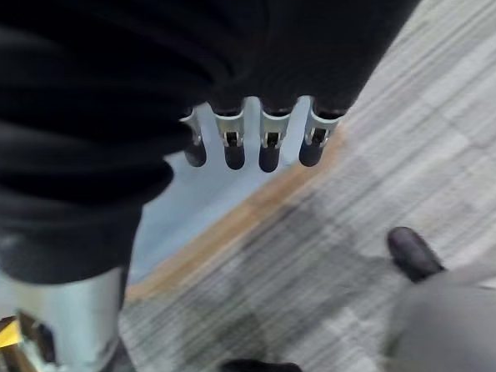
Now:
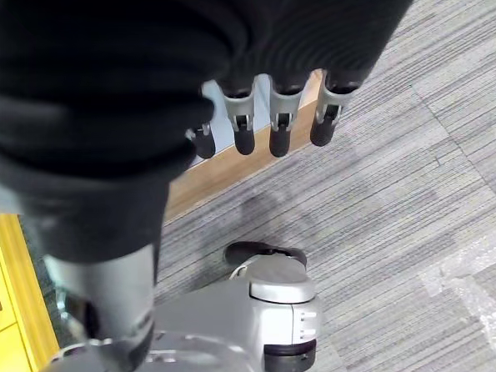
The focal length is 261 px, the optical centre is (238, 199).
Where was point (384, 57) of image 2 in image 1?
[384, 73]
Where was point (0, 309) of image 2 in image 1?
out of view
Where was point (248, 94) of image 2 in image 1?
moved
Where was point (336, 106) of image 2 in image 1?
moved
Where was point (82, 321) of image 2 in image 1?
on the gripper
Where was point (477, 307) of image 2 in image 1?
out of view
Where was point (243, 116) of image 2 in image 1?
moved
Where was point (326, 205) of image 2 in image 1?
[355, 234]
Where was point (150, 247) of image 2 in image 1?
on the gripper
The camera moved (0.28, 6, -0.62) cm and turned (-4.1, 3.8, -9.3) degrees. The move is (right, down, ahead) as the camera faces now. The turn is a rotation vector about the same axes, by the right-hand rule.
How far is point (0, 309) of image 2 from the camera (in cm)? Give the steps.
Match in image 1: out of view, so can't triangulate
Estimated depth ≈ 37.4 cm
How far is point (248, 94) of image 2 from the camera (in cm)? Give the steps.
Match in image 1: it moved, so can't triangulate
Estimated depth ≈ 16.2 cm
